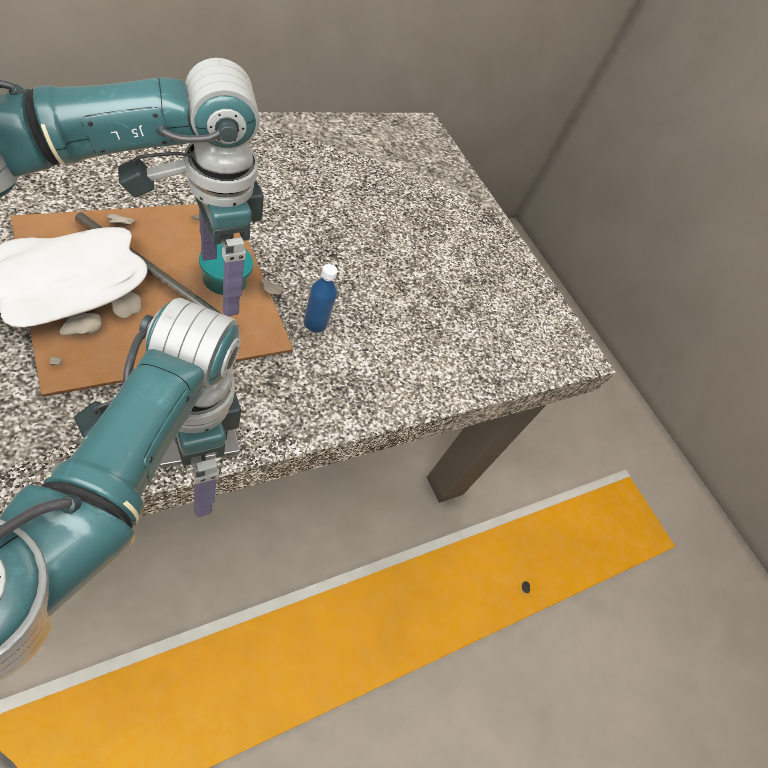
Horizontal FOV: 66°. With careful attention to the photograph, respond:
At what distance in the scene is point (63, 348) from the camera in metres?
1.027

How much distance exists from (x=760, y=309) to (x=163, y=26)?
6.785ft

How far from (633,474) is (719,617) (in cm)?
55.2

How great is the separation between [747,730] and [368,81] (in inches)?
95.40

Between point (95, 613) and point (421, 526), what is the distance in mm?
962

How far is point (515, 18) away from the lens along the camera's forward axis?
203.5 cm

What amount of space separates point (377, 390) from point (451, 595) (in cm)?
92.6

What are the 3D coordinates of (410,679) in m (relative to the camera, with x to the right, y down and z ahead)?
(0.074, 0.826, 1.645)

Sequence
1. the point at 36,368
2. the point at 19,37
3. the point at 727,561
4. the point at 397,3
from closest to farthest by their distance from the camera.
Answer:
the point at 36,368 → the point at 19,37 → the point at 397,3 → the point at 727,561

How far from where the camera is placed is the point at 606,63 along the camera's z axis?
92.95 inches

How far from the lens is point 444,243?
1.481m

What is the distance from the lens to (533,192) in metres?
2.861

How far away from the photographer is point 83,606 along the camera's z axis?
5.021 feet

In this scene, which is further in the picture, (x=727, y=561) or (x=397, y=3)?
(x=727, y=561)

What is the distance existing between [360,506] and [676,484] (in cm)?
128.9

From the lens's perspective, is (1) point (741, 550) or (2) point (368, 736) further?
(1) point (741, 550)

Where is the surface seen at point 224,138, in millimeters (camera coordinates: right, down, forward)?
(-137, -212, 507)

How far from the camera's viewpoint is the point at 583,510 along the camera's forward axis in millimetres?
2113

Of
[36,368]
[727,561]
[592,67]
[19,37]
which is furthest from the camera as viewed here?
[592,67]

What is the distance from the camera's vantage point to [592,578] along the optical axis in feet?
6.463

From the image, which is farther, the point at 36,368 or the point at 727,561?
the point at 727,561

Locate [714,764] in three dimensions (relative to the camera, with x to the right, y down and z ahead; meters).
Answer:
(0.978, 1.126, 1.740)

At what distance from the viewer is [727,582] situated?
2.113 meters
